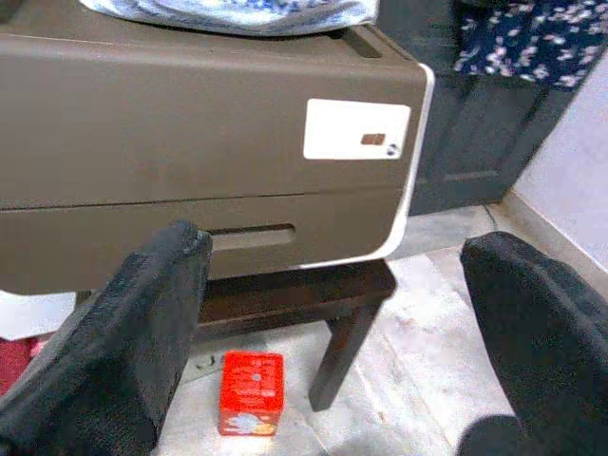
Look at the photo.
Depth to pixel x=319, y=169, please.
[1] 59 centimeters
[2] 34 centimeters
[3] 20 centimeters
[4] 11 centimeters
2
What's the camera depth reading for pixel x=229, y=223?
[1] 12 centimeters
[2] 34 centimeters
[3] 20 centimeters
2
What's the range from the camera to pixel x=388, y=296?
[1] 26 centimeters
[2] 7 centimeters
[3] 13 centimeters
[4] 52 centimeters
4
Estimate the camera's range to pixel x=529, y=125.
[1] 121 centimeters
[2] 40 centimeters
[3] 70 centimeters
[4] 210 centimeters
1
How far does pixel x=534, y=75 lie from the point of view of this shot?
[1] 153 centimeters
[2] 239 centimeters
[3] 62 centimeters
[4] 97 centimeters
4
